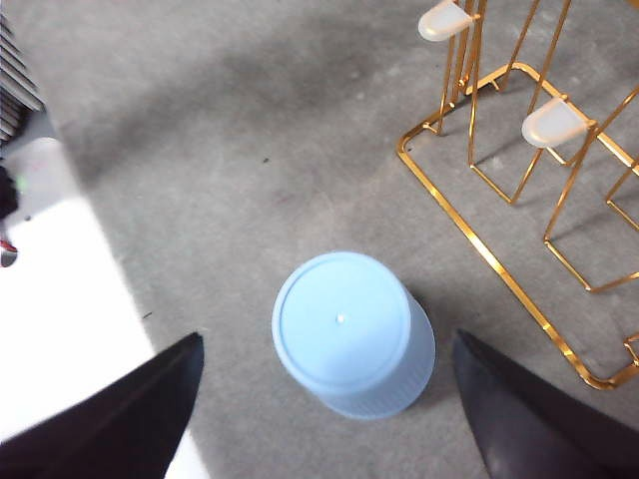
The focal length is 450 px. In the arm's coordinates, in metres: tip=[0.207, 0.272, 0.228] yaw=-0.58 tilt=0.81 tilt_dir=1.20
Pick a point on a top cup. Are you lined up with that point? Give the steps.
Top cup: at (352, 329)
Spot straight below the gripper: (359, 372)
Offset right in the picture ≈ -0.002 m
Offset up in the picture ≈ 0.016 m
Picture right, in the arm's axes = (cos(yaw), sin(yaw)) = (cos(-0.58), sin(-0.58)) = (0.836, -0.548)
Picture up, in the arm's axes = (-sin(yaw), cos(yaw)) = (0.548, 0.836)
Move = offset right × picture right + offset up × picture up = -0.002 × (0.836, -0.548) + 0.016 × (0.548, 0.836) = (0.007, 0.014) m
Goal = tip + move = (0.207, 0.272) + (0.007, 0.014) = (0.214, 0.286) m
Distance to move = √(0.007² + 0.014²) = 0.016 m
Lined up (within 0.02 m)? 0.016 < 0.02, so yes
